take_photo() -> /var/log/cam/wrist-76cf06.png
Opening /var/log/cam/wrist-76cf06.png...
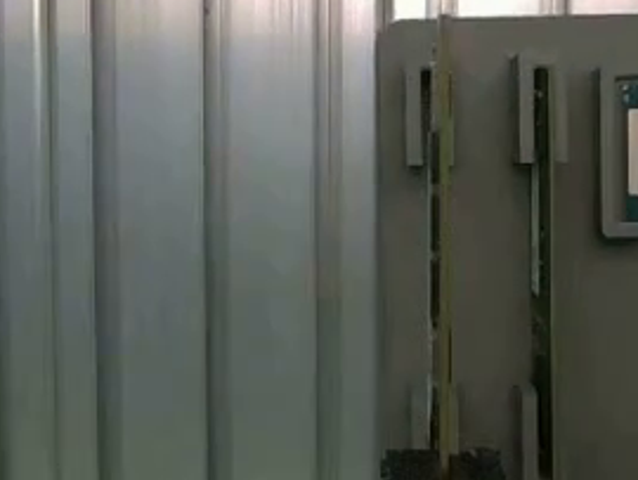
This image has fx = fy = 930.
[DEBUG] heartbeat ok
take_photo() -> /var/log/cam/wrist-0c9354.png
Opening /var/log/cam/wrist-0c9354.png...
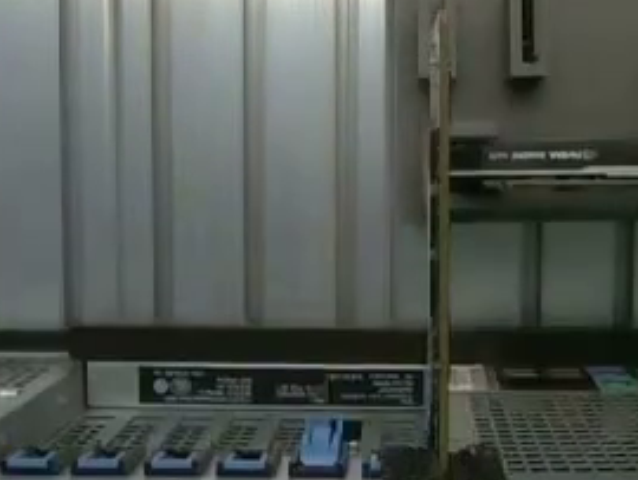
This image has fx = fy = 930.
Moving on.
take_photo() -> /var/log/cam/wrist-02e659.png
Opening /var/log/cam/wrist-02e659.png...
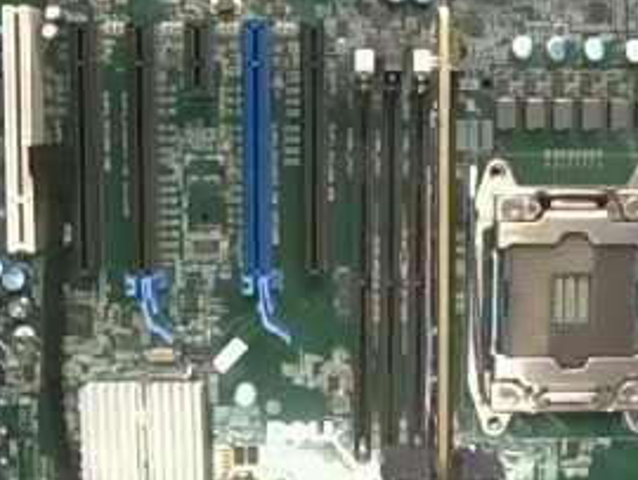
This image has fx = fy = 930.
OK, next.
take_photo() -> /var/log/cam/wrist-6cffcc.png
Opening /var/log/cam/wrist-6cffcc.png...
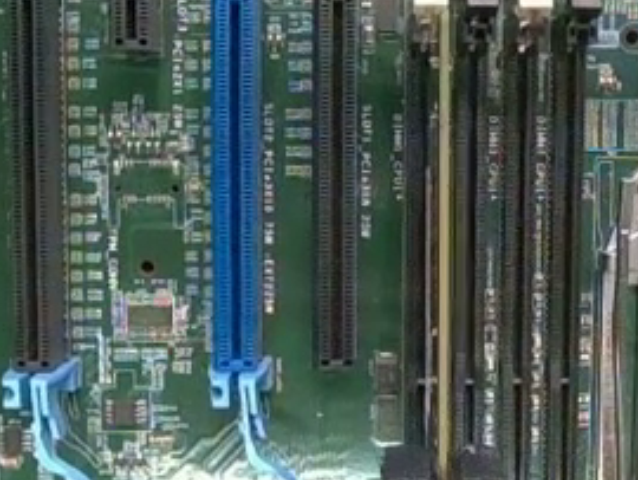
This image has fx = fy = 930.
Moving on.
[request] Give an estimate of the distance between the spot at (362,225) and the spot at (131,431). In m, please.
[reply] 0.067
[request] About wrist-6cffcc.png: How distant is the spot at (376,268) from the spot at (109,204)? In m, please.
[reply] 0.058
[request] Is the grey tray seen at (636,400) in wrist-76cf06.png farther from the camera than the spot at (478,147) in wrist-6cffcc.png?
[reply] yes
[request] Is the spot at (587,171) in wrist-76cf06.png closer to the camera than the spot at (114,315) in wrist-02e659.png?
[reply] yes
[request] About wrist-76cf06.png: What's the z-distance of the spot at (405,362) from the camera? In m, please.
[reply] 0.324
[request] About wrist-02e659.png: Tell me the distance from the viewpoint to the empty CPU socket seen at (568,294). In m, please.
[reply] 0.342
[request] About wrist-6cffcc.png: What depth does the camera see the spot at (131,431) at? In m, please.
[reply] 0.206
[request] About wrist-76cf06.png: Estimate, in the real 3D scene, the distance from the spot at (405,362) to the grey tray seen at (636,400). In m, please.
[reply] 0.080
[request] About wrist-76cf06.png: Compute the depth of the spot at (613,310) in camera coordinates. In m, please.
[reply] 0.311
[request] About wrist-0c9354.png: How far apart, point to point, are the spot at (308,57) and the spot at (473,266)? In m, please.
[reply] 0.113
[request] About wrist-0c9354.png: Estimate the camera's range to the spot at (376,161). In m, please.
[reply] 0.393
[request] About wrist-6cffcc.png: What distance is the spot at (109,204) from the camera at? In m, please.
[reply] 0.201
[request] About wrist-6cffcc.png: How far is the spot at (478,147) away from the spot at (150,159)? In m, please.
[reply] 0.069
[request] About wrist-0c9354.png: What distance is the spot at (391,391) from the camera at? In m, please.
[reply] 0.387
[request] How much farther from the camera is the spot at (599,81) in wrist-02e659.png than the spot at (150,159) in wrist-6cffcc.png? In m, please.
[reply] 0.134
